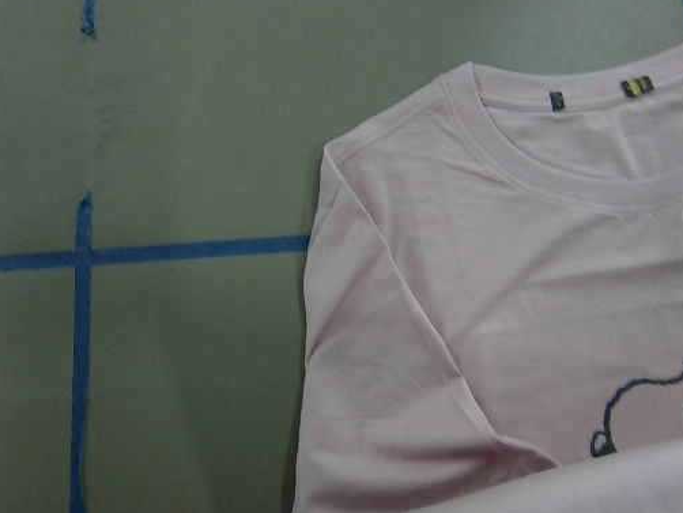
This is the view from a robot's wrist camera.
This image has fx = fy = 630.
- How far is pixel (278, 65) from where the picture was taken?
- Estimated at 41.0 centimetres.
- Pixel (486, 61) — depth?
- Around 40.8 centimetres.
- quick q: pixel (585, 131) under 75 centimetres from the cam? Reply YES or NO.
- YES
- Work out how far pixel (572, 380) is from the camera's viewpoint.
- 36.6 centimetres from the camera.
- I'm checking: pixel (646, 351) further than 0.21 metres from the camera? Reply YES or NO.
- YES
